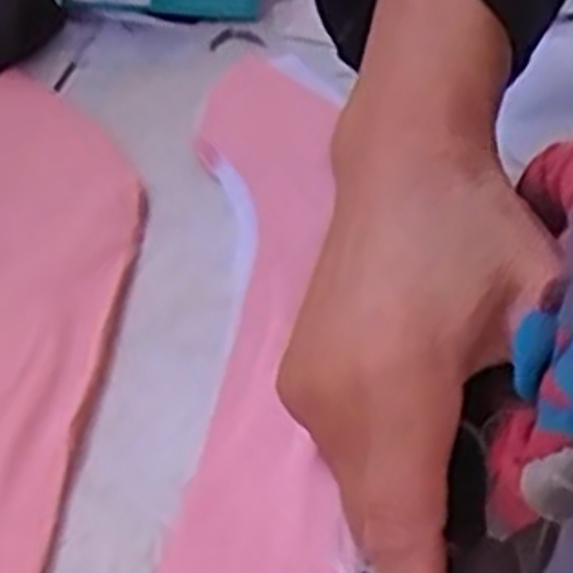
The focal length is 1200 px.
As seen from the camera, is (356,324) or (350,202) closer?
(356,324)

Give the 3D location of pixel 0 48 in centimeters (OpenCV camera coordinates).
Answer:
(-13.3, -11.1, 56.8)

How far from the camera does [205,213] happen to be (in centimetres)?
50.4

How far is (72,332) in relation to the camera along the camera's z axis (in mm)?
449

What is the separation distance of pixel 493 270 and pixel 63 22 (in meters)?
0.372

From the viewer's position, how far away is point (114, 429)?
42.3cm

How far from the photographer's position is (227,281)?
473mm

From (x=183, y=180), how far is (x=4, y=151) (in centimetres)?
8.8

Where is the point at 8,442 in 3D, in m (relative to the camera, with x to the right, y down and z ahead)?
(-0.096, 0.054, 0.417)

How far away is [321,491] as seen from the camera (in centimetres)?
37.5

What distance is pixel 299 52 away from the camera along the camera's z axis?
0.574m

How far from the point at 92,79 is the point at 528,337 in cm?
35.4

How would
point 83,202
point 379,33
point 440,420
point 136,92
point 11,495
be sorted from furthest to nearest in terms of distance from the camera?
point 136,92 > point 83,202 > point 11,495 > point 379,33 > point 440,420

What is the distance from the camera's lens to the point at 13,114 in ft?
1.847

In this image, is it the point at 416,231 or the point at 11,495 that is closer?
the point at 416,231

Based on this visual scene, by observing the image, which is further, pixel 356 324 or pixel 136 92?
pixel 136 92

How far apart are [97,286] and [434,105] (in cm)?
18.6

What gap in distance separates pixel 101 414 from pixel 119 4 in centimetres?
25.7

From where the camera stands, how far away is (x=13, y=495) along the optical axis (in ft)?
1.324

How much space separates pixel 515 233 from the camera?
305mm

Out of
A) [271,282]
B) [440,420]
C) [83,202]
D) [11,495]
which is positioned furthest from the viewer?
[83,202]

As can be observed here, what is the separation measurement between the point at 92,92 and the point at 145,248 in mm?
123

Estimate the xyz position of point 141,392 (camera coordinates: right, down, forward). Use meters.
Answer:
(-0.052, 0.038, 0.433)
